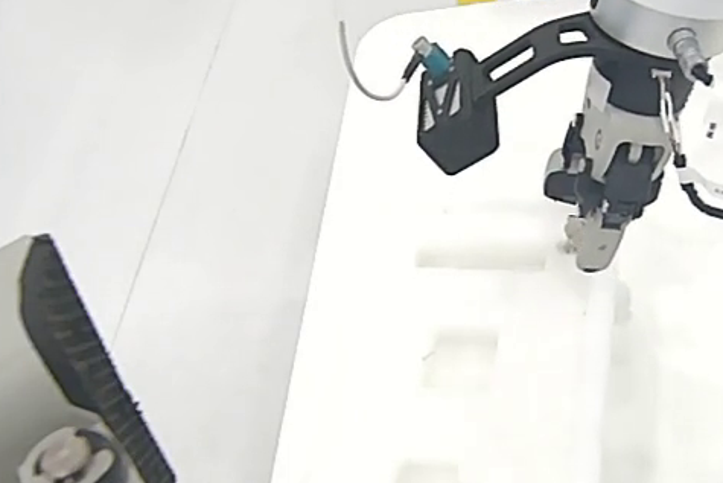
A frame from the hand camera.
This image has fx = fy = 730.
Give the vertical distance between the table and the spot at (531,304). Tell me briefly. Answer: It's 3.3 cm up.
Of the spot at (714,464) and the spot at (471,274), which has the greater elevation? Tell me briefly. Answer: It's the spot at (471,274).
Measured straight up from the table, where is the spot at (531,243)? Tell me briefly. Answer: It's 3.4 cm up.
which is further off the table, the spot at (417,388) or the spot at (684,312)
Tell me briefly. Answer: It's the spot at (417,388).
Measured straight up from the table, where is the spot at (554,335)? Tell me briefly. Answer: It's 3.4 cm up.
